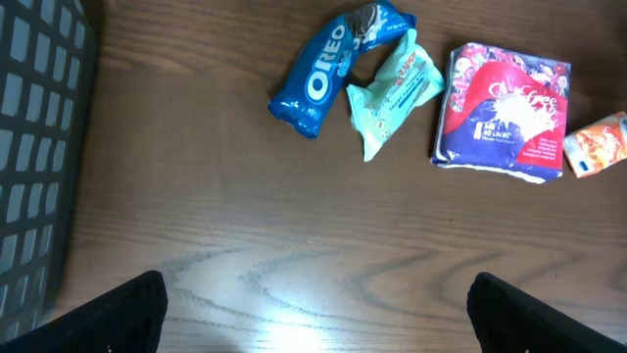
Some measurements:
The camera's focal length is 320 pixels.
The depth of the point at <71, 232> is 315 mm.
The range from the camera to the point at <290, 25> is 344 mm.
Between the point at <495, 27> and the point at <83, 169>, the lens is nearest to the point at <83, 169>.
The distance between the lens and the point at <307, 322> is 346 mm.
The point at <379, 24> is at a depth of 315 mm.
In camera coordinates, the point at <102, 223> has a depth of 319 mm.
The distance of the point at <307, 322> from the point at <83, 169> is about 280 mm.
